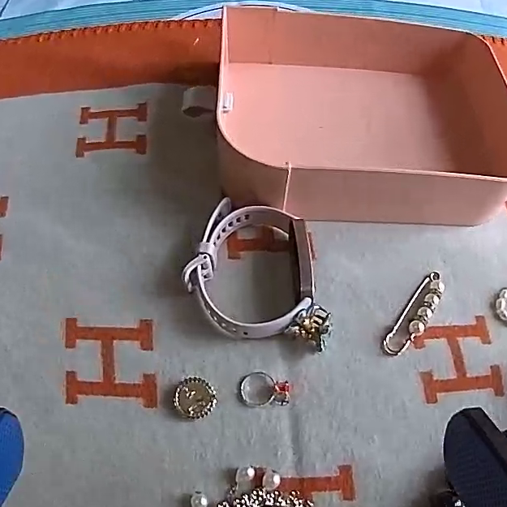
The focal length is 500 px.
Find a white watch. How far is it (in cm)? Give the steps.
Position in the image: (306, 320)
Edges: (192, 260), (313, 285)
Size in pixels = sqrt((313 - 192)**2 + (285 - 260)**2) = 124 px
Actual size ~ 6.0 cm
Depth = focal length * actual size / size in pixels = 500 * 6.0 / 124 = 24.2 cm
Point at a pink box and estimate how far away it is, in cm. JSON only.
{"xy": [342, 118], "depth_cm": 30.1}
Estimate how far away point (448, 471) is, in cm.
10.5
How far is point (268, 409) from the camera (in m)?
0.23
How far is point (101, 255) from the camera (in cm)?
26.1
